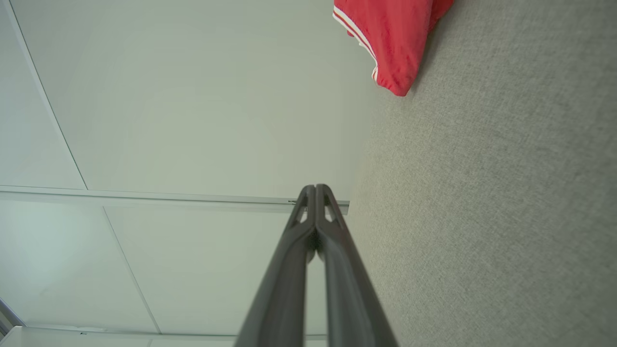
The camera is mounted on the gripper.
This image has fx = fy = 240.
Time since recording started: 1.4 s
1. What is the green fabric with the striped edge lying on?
The fabric is red, on a grey surface.
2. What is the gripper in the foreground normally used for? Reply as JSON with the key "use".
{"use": "grasping and holding objects"}
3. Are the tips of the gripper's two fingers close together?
Yes, the tips of the two fingers are close together.
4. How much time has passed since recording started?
1.4 s have passed since recording started.
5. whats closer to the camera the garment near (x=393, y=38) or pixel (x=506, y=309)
pixel (x=506, y=309)
